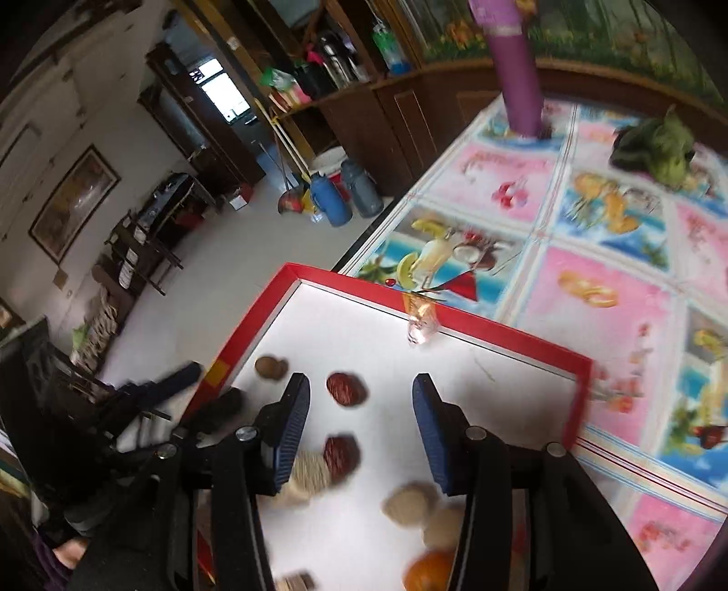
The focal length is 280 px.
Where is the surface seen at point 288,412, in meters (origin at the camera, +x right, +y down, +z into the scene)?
(-0.025, 0.036, 0.090)

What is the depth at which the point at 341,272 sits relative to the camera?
26.2cm

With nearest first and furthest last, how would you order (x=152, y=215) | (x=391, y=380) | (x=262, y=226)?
(x=391, y=380) → (x=262, y=226) → (x=152, y=215)

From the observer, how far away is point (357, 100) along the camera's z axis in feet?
3.500

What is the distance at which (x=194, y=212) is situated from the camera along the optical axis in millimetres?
3199

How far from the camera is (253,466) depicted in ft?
0.227

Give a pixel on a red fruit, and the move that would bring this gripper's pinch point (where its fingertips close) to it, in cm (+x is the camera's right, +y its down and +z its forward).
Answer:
(346, 389), offset (-1.0, 1.6, 4.4)

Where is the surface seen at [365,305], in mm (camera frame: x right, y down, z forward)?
(3, -1, 224)

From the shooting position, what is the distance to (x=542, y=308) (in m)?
0.169

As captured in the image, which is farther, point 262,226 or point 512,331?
point 262,226

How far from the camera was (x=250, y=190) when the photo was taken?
289.2cm

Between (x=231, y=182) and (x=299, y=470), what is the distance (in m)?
3.788

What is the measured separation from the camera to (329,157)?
1.586 m

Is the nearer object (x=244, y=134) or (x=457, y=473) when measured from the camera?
(x=457, y=473)

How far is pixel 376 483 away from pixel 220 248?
267.2 cm

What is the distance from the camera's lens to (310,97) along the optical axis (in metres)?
1.212

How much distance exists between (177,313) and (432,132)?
7.692 feet

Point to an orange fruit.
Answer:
(428, 573)

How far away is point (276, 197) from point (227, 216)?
800 mm
